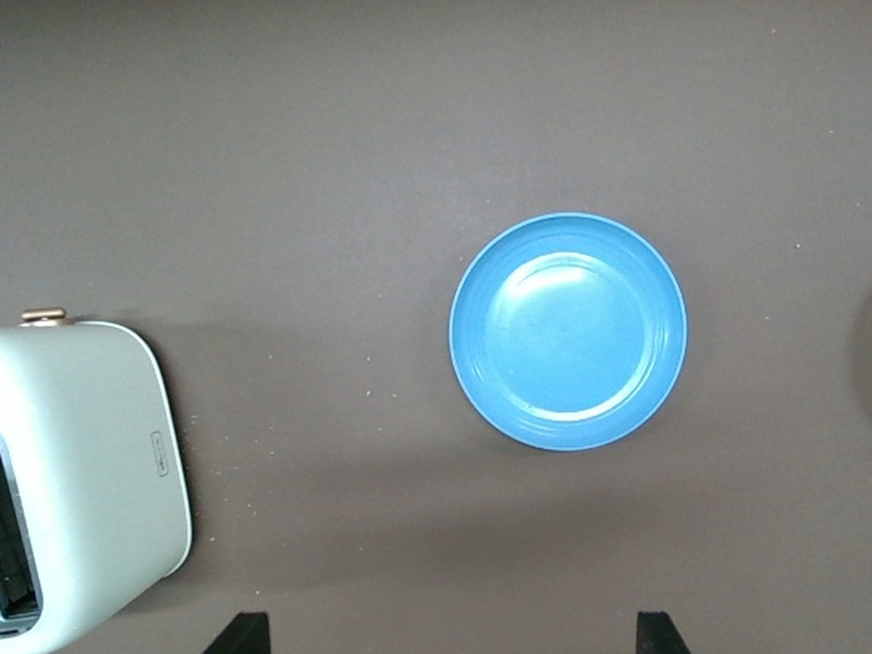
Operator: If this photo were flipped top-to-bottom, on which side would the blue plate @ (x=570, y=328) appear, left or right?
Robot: right
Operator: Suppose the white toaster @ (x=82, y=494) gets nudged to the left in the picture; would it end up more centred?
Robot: no
